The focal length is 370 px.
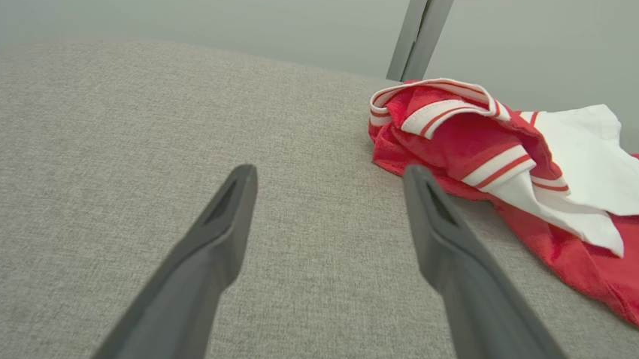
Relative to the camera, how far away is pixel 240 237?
0.088m

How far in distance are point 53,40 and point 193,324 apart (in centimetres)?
43.8

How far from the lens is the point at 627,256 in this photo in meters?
0.249

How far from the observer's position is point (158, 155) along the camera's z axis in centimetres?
24.8

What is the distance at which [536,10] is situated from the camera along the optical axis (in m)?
0.655

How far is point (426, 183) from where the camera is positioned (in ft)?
0.318

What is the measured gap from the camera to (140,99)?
0.296 metres

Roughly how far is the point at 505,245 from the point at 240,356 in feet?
0.584

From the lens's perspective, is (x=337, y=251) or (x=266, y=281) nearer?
(x=266, y=281)

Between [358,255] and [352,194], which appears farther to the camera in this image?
[352,194]

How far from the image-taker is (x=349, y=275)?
0.205 meters

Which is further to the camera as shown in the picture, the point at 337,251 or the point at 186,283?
the point at 337,251

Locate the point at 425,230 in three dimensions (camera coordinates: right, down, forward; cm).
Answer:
(2.5, 1.2, 8.6)

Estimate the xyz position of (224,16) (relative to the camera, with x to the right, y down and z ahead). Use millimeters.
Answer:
(-174, -300, 654)

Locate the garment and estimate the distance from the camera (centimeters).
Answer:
(590, 215), 25.2 centimeters

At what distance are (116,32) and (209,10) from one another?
18.4 cm

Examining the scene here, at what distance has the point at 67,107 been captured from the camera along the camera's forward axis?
0.897 ft

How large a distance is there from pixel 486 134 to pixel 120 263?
0.723ft
